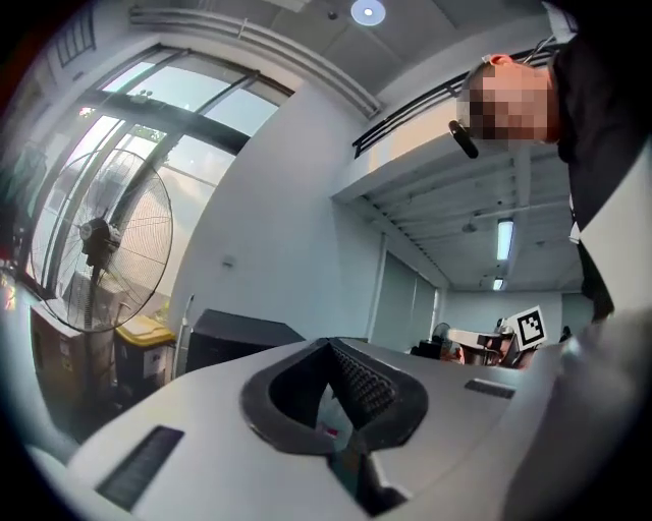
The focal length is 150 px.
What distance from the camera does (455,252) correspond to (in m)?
2.739

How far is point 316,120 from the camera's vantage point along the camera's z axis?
181.5 cm

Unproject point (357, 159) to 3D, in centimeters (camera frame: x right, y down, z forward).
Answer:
(39.6, -128.6, 165.7)

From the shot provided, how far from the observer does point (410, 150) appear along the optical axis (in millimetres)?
998

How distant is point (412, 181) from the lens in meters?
1.574

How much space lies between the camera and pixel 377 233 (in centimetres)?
240.0

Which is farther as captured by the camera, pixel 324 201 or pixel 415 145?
pixel 324 201

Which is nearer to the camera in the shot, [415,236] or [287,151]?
[287,151]

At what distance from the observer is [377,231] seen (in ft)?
7.884

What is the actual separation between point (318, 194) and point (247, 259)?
111.9cm

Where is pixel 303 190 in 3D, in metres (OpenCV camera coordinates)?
(-0.249, -0.828, 1.640)

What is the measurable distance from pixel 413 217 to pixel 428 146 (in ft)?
4.760

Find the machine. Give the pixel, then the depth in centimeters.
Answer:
(239, 341), 56.1 centimeters

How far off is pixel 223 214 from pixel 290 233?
66.2 centimetres

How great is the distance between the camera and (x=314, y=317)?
163.6cm

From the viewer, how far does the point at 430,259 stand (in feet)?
11.437

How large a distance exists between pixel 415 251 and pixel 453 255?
100.6 centimetres
